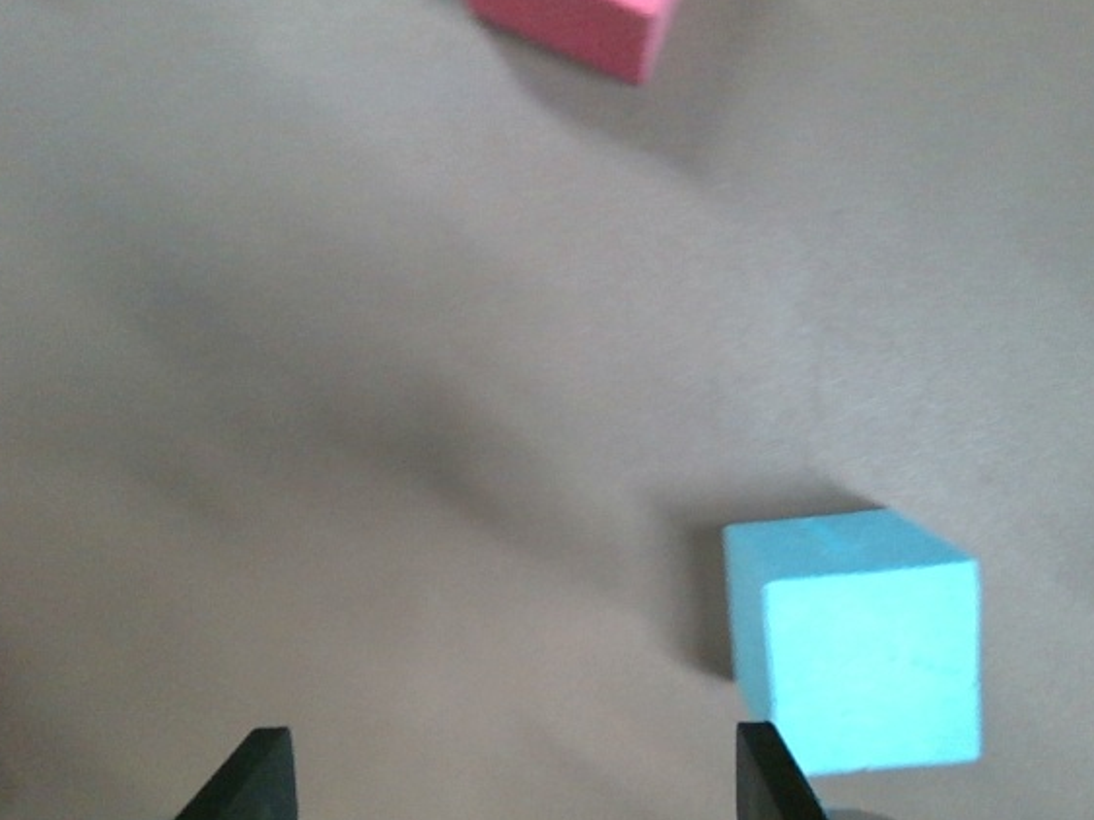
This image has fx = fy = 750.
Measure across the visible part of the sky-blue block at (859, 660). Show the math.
Real span ≈ 7.9 cm
Edges: (847, 514), (868, 767)
Apparent span = √((868 − 847)² + (767 − 514)²) = 254 px
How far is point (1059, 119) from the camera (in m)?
0.23
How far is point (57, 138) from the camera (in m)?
0.24
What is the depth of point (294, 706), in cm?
27.6
